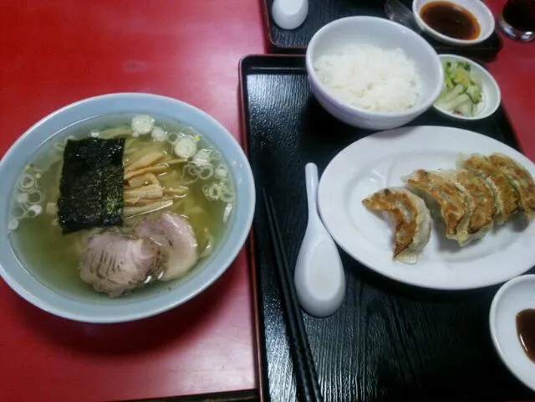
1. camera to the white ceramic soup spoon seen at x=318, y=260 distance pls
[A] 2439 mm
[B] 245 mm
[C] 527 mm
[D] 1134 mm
C
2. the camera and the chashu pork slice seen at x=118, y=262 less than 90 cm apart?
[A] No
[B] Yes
B
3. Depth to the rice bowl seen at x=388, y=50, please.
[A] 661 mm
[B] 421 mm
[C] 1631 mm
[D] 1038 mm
A
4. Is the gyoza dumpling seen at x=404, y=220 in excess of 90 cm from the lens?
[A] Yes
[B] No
B
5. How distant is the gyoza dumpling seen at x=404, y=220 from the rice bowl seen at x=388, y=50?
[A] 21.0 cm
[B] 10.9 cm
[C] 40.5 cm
A
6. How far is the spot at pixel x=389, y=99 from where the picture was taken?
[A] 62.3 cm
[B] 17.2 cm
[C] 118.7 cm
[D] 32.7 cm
A
